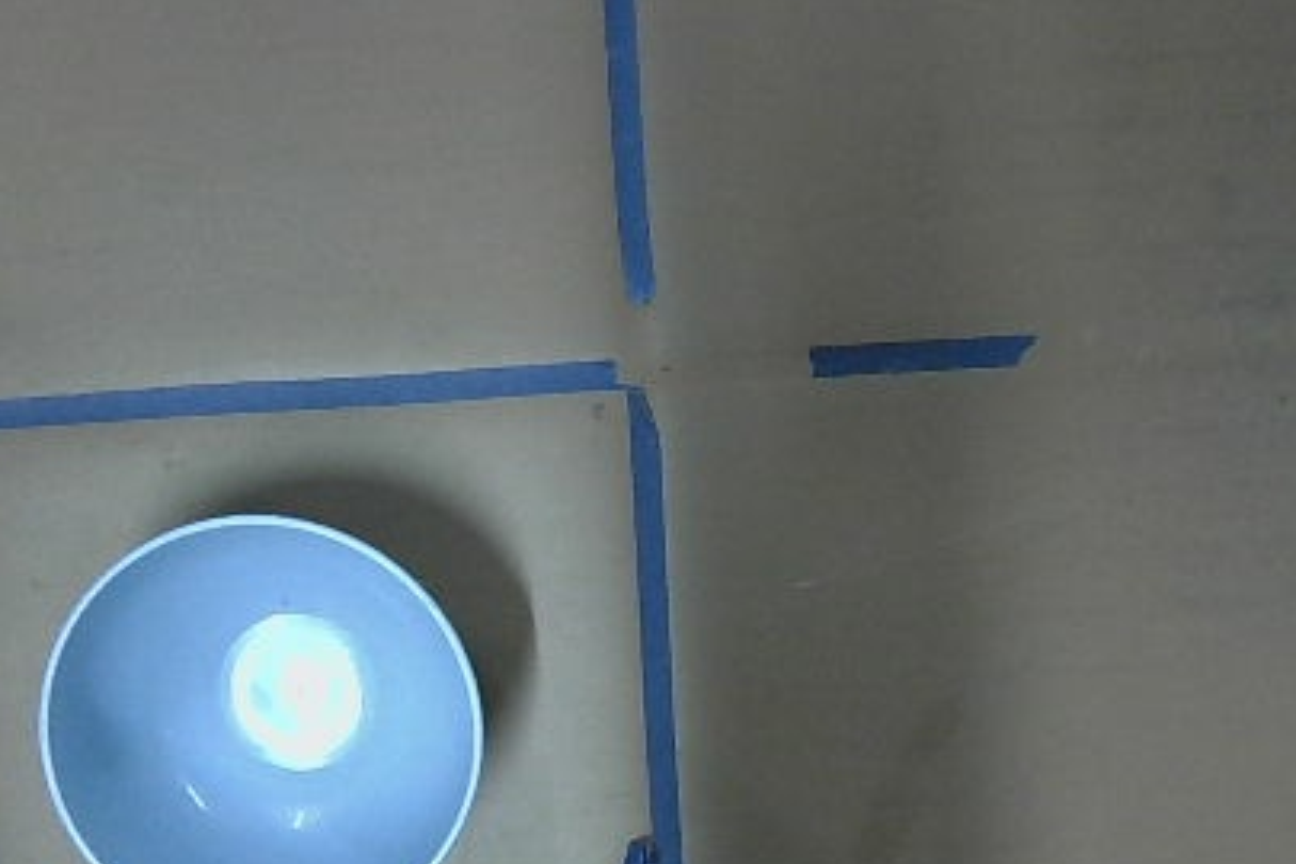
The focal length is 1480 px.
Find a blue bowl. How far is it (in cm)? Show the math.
Position in the image: (260, 731)
Opposite edges: (53, 662), (469, 800)
Span in the image = sqrt((469 - 53)^2 + (800 - 662)^2) = 438 px
True span: about 13.6 cm
Distance = focal length * true span / span in the image = 1480 * 13.6 / 438 = 46.0 cm
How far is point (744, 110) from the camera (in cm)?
47.8
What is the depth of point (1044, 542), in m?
0.497
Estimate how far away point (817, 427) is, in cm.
49.2
